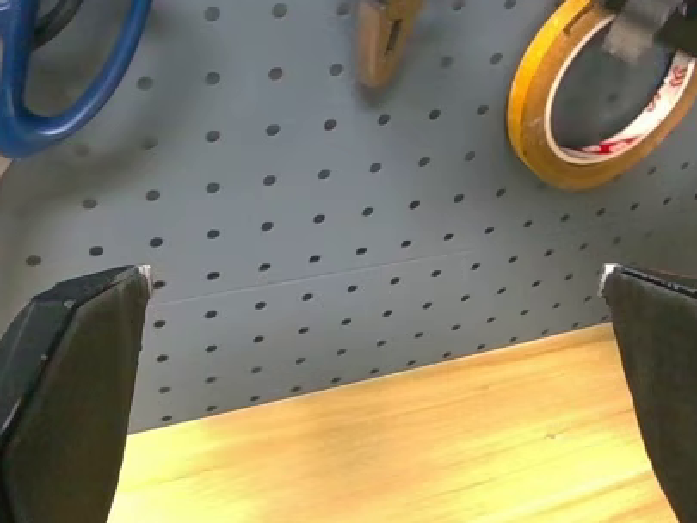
Range to point 403,353? Report lengths in inches. Roughly is fine. Number only.

16

I'd like to know which is nearer the camera: point 494,129 or point 0,379.

point 0,379

How far apart are point 494,129 and point 403,353 in real space, point to point? Report lengths in inches. Roughly is fine. Number only.

6

From where the camera sits, does point 0,449 lie nearer than point 546,460? Return a boolean.

true

